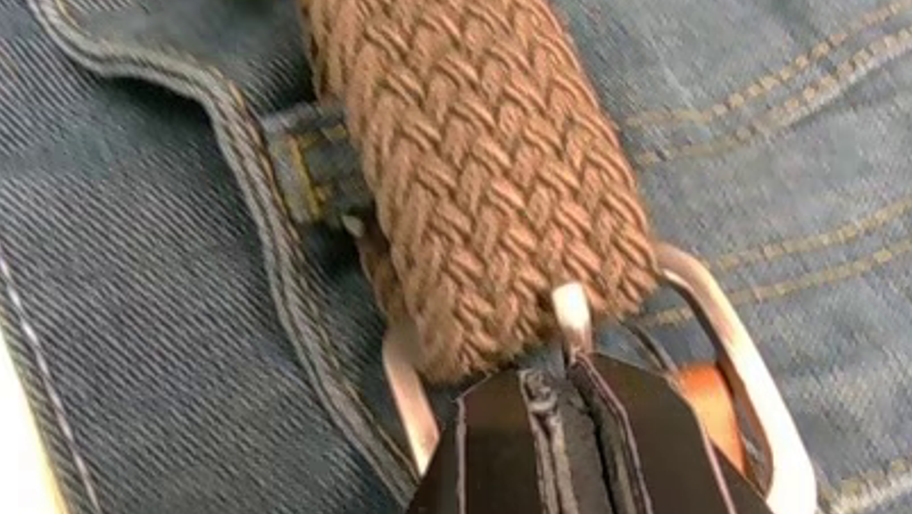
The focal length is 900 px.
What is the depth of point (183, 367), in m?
0.12
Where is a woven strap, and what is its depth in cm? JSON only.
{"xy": [499, 178], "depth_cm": 9.7}
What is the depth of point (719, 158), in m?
0.15
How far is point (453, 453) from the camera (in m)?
0.08
